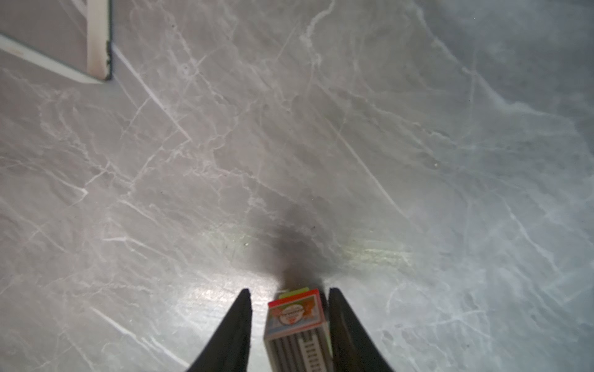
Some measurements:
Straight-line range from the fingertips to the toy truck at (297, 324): 1.1 cm.
